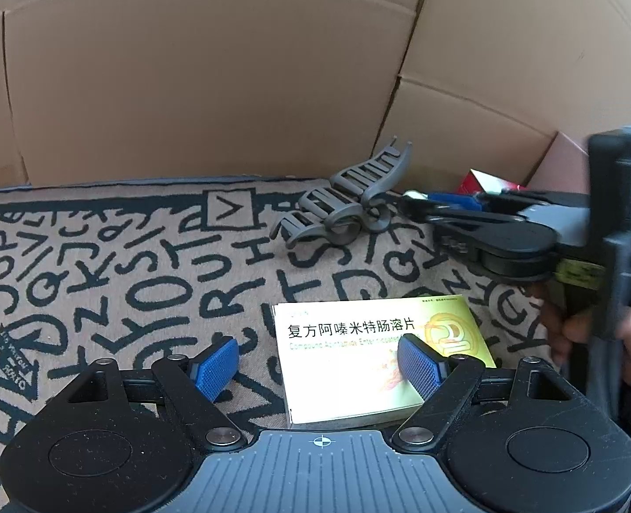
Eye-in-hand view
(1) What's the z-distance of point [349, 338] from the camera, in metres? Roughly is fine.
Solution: Close to 0.15 m.
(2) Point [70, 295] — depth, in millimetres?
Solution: 163 mm.
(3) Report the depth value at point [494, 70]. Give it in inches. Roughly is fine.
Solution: That's 10 in.
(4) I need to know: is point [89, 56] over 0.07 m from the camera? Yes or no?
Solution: yes
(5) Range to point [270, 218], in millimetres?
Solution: The camera is 251 mm from point [270, 218].
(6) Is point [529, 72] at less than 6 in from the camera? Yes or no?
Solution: no
